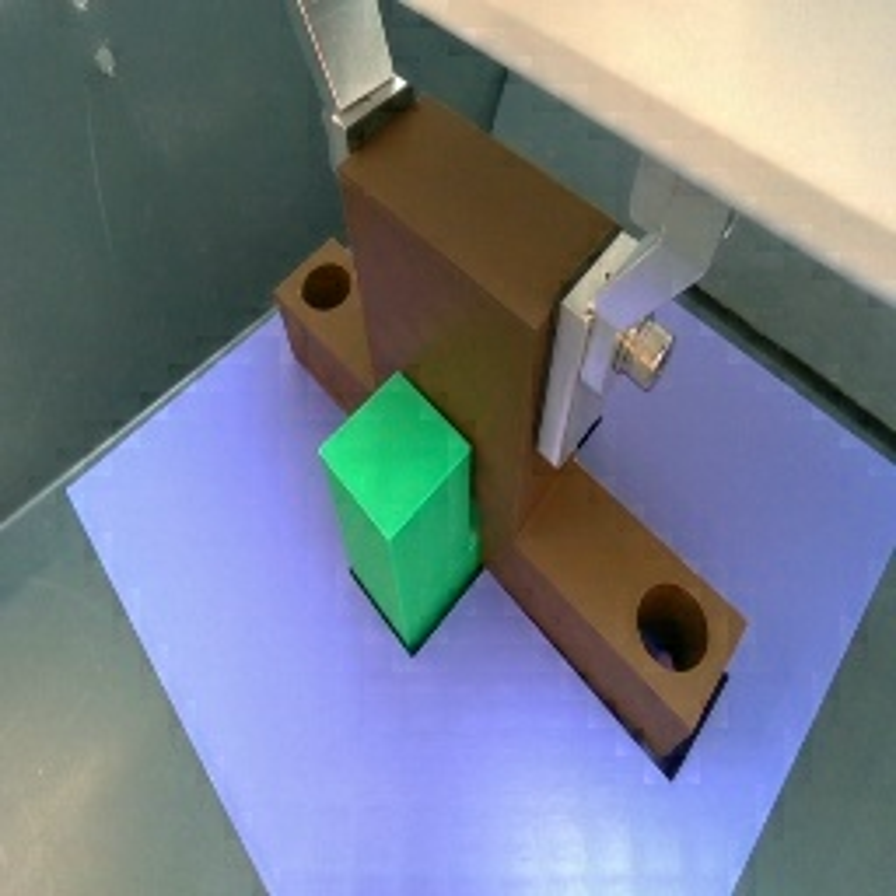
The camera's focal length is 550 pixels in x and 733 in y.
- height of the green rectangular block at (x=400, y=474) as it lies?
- approx. 5.4 centimetres
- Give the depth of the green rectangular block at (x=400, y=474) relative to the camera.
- approx. 14.3 centimetres
